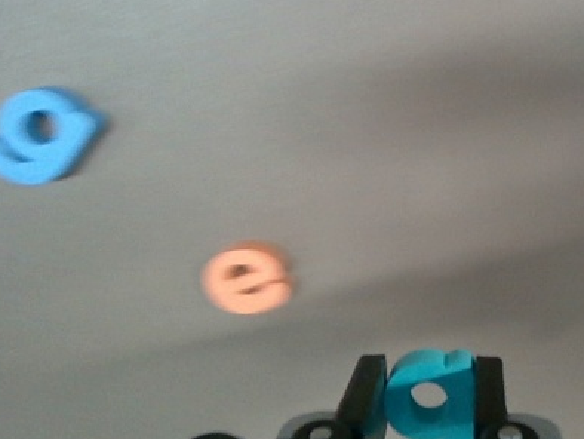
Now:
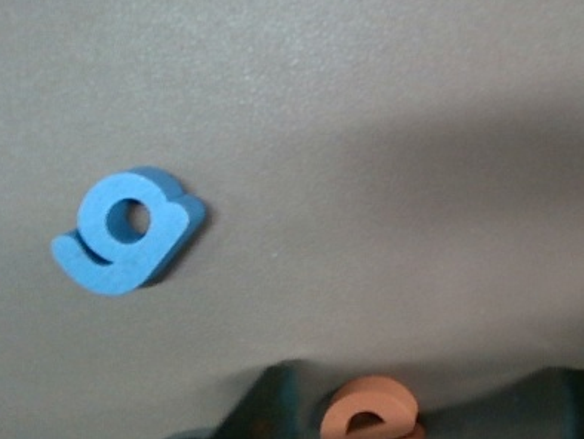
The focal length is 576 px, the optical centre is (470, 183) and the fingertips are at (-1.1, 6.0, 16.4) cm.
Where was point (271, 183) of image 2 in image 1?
[156, 97]
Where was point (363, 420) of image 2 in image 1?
[240, 270]
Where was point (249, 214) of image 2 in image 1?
[142, 122]
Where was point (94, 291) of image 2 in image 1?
[15, 182]
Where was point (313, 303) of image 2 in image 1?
[198, 187]
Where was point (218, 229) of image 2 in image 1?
[117, 133]
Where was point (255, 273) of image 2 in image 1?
[151, 167]
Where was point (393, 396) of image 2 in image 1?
[267, 252]
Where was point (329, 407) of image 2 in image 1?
[211, 262]
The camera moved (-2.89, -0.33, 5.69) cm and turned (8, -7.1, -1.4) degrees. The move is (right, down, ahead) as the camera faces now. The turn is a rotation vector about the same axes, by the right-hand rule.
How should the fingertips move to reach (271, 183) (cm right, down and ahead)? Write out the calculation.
Match in image 1: (156, 97)
Lens distortion: small, but the parallax is too slight for a reliable depth
Estimated depth ≈ 14.6 cm
Right of the camera = (x - centre x) · depth / focal length = (271 - 470) · 14.6 / 576 = -5.0 cm
Down from the camera = (y - centre y) · depth / focal length = (183 - 183) · 14.6 / 576 = 0.0 cm
Offset = (right, down, depth) - fingertips = (-5.0, 0.0, 14.6) - (-1.1, 6.0, 16.4) = (-3.9, -6.0, -1.8) cm
Is that point where the fingertips would close? no
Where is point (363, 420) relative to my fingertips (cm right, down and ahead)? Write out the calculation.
Match in image 1: (240, 270)
Lens distortion: small
Corrected for the turn = (240, 270) rotated by (-8, 7.1, 1.4) degrees = (311, 344)
Parallax in y = 344 - 420 = -76 px
Pixels from centre = 344 - 183 = 161 px
Depth = (focal length · move down - pixels from centre · move ahead) / parallax = (576 · (-0.33) - 161 · 5.69) / (-76) = (-190.08 - 916.09) / (-76) = -1106.17 / (-76) = 14.6 cm
Right of the camera = (x - centre x) · depth / focal length = (363 - 470) · 14.6 / 576 = -2.7 cm
Down from the camera = (y - centre y) · depth / focal length = (420 - 183) · 14.6 / 576 = 6.0 cm
Offset = (right, down, depth) - fingertips = (-2.7, 6.0, 14.6) - (-1.1, 6.0, 16.4) = (-1.6, 0.0, -1.8) cm
Is that point where the fingertips would close? yes
